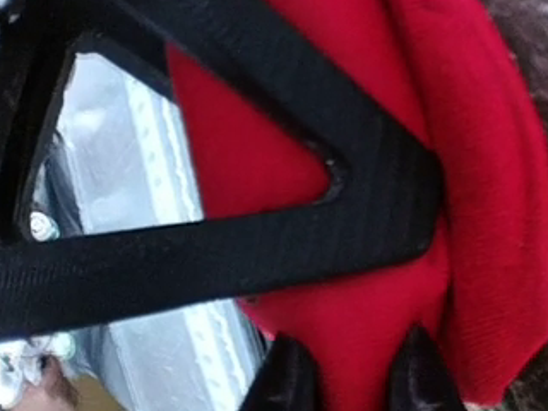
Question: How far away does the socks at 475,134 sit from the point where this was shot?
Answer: ~0.067 meters

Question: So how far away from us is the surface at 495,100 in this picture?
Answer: ~0.066 meters

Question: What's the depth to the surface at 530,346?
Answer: ~0.073 meters

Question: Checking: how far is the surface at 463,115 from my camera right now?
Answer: ~0.068 meters

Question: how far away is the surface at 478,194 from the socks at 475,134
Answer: ~0.007 meters

